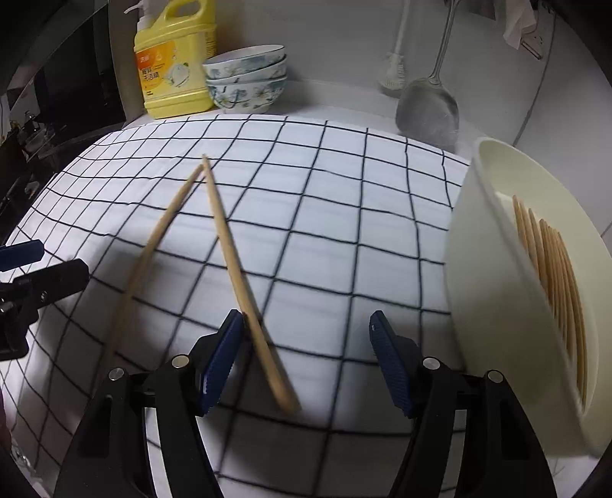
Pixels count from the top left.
Measured in 3D, the distance from the spot at pixel (247, 135) to the cream tray near (497, 268) is 260mm.
Between the spot at pixel (263, 430) and the metal spatula near (428, 107), the nearer to the camera turns out to be the spot at pixel (263, 430).
The distance from the camera to the cream tray near (497, 268) is 78mm.
The depth of the brush near (394, 73) is 253mm.
The spot at pixel (267, 418) sits 95mm from the camera.
Looking through the camera, the spot at pixel (247, 135) is about 232mm away.
